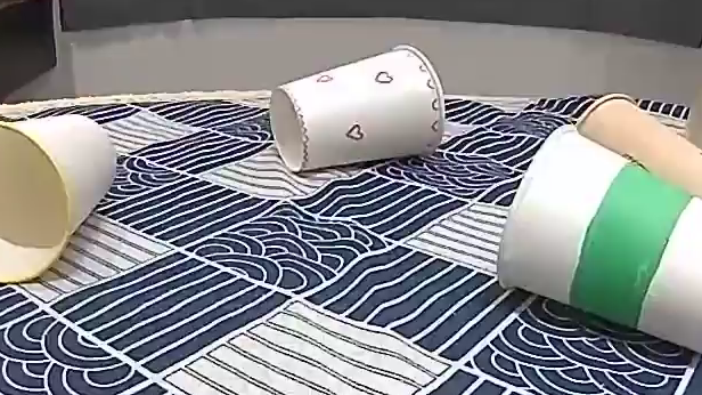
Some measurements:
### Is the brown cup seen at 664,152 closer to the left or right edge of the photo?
Right.

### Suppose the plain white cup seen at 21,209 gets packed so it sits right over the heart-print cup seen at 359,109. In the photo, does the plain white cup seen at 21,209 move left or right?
Right.

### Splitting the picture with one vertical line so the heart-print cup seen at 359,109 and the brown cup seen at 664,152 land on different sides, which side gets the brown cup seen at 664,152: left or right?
Right.

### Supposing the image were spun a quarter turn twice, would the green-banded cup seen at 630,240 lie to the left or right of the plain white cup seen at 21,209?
Left.

